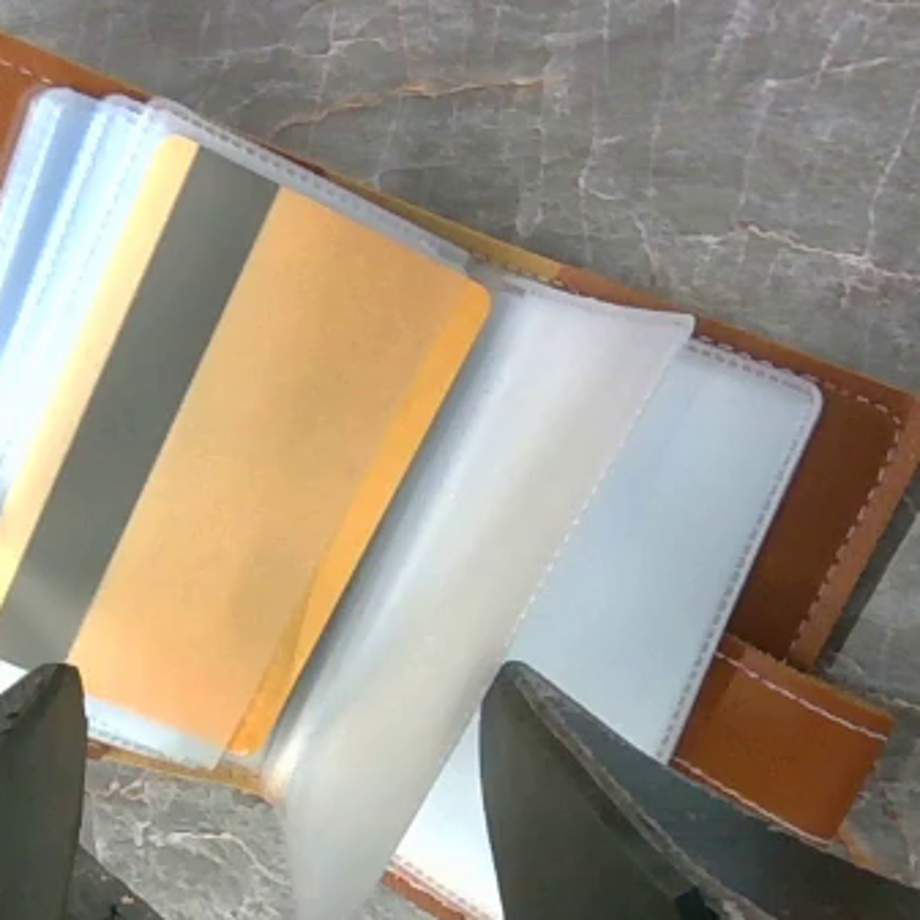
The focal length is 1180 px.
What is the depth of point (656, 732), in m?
0.17
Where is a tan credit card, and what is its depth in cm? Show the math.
Location: (277, 337)
Edges: (97, 694), (332, 207)
Apparent size = √((332 − 97)² + (694 − 207)²) = 541 px
True size ≈ 8.2 cm
Depth = focal length × true size ÷ apparent size = 1180 × 8.2 ÷ 541 = 17.9 cm
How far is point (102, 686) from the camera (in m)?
0.18
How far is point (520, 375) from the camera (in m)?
0.17
